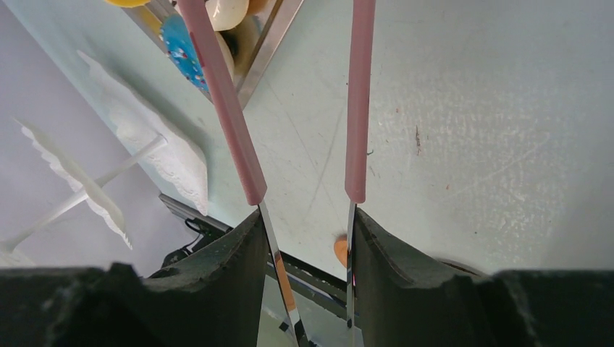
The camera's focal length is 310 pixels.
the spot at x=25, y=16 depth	55.5 centimeters
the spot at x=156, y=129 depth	51.6 centimeters
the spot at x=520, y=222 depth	19.6 centimeters
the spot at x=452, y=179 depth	20.6 centimeters
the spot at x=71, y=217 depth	79.3 centimeters
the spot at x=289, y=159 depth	32.0 centimeters
